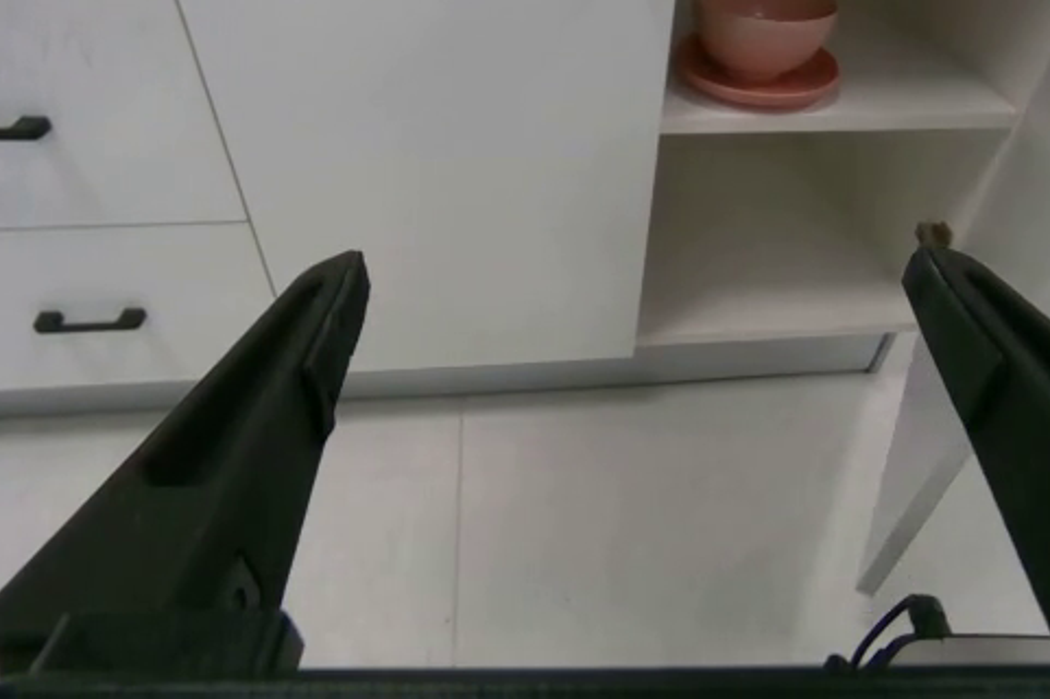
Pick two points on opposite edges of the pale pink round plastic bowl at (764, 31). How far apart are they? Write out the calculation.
True span ≈ 12.4 cm
Endpoints: (699, 31), (830, 31)
Apparent span = 830 - 699 = 131 px
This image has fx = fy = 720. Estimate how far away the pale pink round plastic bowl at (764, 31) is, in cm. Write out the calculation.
Depth = focal length × true span / apparent span = 720 × 12.4 / 131 = 68.2 cm
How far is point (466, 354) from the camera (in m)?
0.80
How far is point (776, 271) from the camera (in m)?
0.93
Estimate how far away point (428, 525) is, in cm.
78.8
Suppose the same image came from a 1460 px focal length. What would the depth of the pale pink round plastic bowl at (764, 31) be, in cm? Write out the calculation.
Depth = focal length × true span / apparent span = 1460 × 12.4 / 131 = 138.2 cm
